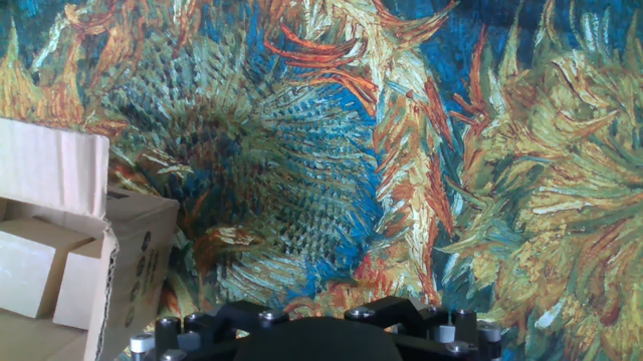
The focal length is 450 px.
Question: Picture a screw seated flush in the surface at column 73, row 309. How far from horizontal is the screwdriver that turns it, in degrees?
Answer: 85°.

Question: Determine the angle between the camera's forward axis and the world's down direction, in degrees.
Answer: 1°.

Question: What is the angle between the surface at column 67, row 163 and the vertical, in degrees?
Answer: 66°.

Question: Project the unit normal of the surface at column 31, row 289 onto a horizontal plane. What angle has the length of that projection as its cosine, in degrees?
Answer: 88°.

